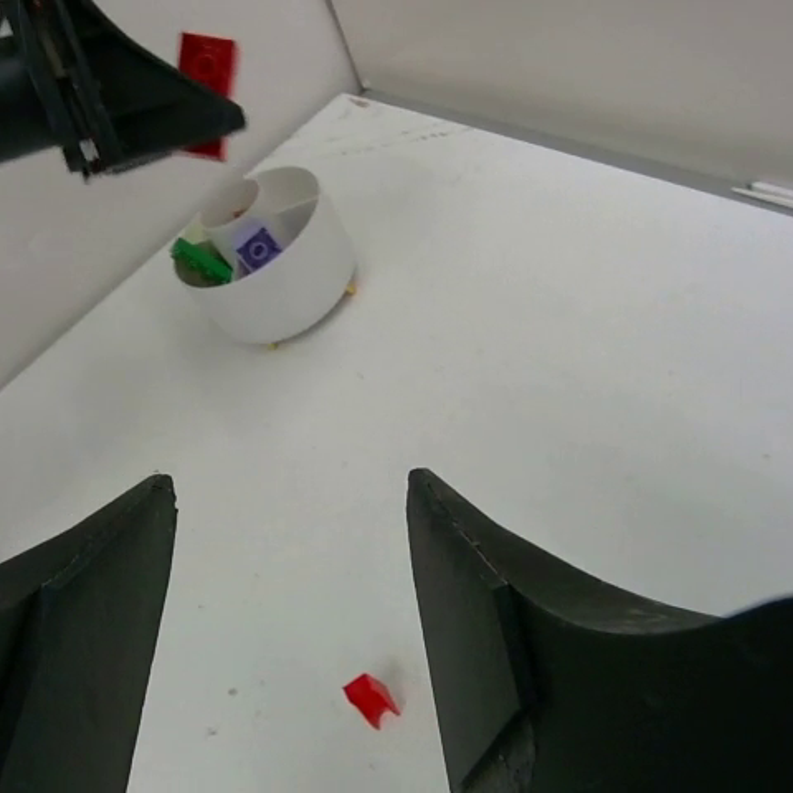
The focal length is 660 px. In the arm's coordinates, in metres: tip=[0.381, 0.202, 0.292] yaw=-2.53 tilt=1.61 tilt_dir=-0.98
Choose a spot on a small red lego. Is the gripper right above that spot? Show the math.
Small red lego: at (367, 693)
Where the gripper would land: (524, 757)
Offset right in the picture ~ -0.072 m
Offset up in the picture ~ 0.035 m
Picture right, in the arm's axes = (cos(yaw), sin(yaw)) = (cos(-2.53), sin(-2.53)) = (-0.819, -0.574)
Picture up, in the arm's axes = (-sin(yaw), cos(yaw)) = (0.574, -0.819)
Move = offset right * picture right + offset up * picture up = -0.072 * (-0.819, -0.574) + 0.035 * (0.574, -0.819) = (0.079, 0.013) m
New position = tip + move = (0.381, 0.202) + (0.079, 0.013) = (0.460, 0.215) m
Distance to move = sqrt(0.079**2 + 0.013**2) = 0.080 m
Lined up (within 0.02 m)? 0.080 >= 0.02, so no
